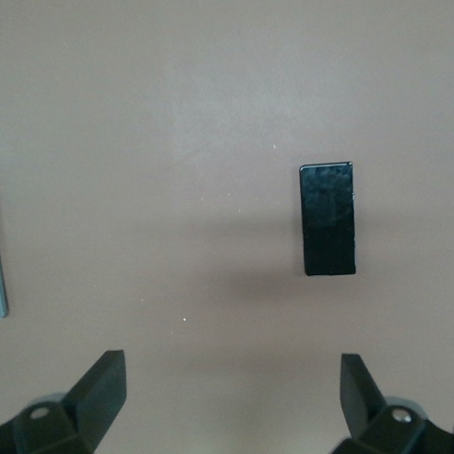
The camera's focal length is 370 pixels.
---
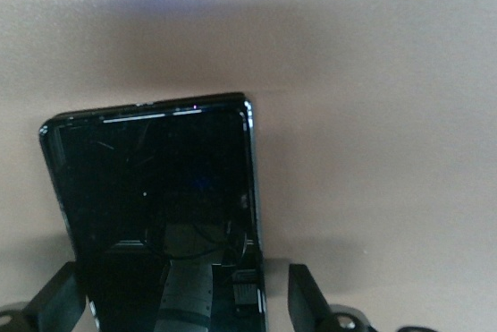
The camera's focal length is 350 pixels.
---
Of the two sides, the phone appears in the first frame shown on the right.
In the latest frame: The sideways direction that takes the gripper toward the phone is left.
